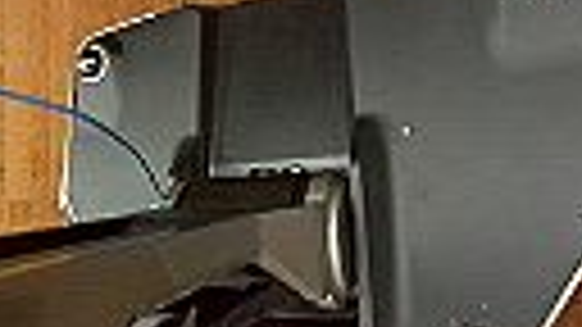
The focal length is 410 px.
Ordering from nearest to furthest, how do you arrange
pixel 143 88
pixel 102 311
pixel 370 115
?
pixel 102 311 → pixel 370 115 → pixel 143 88

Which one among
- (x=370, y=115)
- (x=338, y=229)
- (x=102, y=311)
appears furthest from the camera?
(x=370, y=115)

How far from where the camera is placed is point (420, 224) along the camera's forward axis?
38.4cm

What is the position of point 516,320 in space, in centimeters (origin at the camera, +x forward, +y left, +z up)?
(36.3, -18.9, -13.2)

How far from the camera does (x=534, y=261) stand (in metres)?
0.36

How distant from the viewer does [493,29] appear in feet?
1.26

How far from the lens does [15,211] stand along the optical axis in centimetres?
102.2

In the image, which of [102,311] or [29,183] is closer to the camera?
[102,311]

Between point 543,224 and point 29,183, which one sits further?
point 29,183

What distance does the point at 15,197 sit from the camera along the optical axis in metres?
1.02

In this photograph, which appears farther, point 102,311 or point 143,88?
point 143,88

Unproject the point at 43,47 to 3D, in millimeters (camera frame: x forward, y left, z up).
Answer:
(984, 621, 292)

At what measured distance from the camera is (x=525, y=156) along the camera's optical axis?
1.220 ft

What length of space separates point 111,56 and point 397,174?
0.42 meters

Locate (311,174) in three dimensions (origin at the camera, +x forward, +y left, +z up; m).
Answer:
(0.361, -0.017, -0.010)

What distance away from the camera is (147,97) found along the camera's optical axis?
21.05 inches

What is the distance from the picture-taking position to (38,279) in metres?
0.13

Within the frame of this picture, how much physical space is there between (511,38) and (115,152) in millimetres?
474

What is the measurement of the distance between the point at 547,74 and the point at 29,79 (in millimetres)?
1103

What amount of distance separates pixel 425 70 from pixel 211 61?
266 millimetres

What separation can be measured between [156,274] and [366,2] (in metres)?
0.36

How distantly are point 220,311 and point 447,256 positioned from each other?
22.5 cm

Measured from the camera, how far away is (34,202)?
99.5 cm
